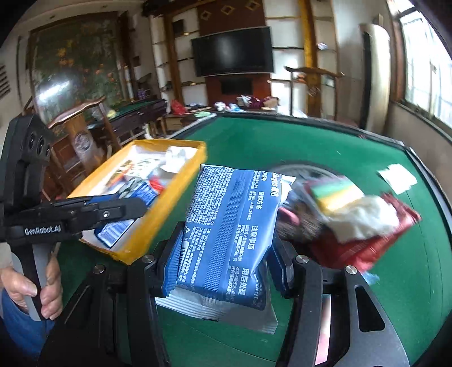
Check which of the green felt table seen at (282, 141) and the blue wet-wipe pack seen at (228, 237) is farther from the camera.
green felt table
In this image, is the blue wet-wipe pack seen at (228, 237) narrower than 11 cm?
Yep
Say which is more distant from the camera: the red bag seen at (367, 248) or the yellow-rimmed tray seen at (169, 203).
yellow-rimmed tray
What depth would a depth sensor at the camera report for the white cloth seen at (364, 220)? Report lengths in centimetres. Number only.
13
